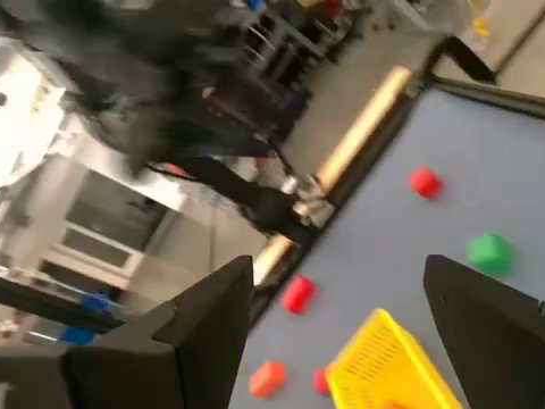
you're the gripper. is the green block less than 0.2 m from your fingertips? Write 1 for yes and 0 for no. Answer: 0
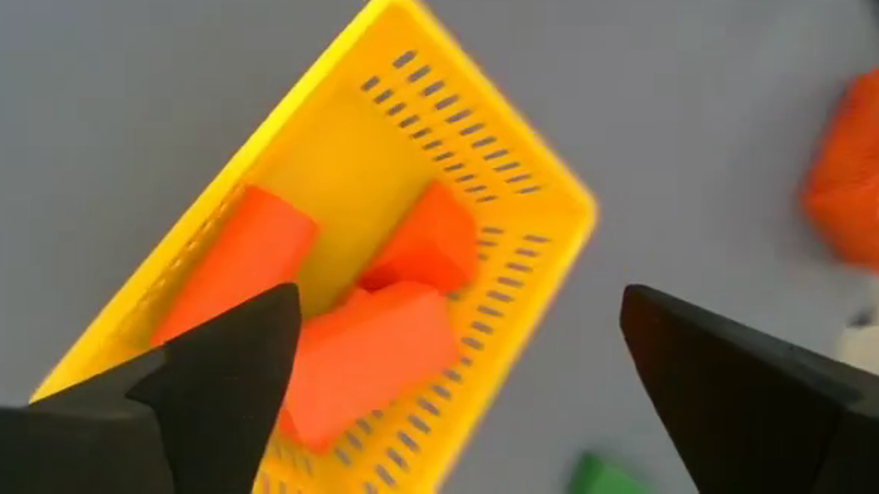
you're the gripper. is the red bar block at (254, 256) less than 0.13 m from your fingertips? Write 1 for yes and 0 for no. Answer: 1
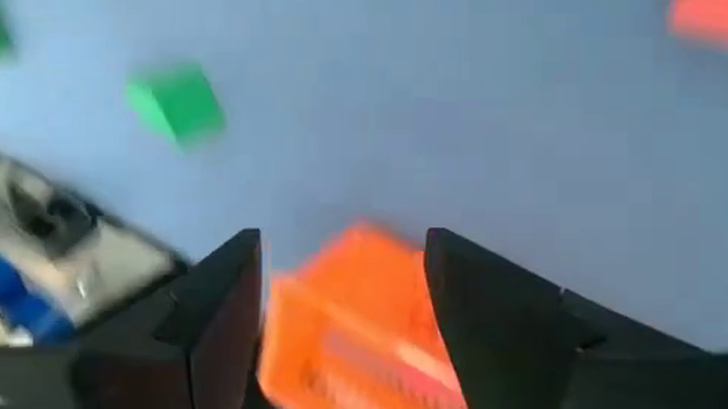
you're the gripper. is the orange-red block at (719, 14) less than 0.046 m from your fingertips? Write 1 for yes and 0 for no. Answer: 0
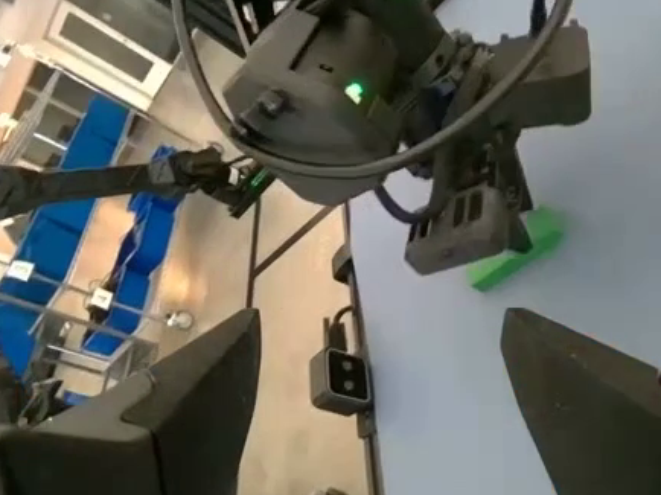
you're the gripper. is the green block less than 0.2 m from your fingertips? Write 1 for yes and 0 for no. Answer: 0
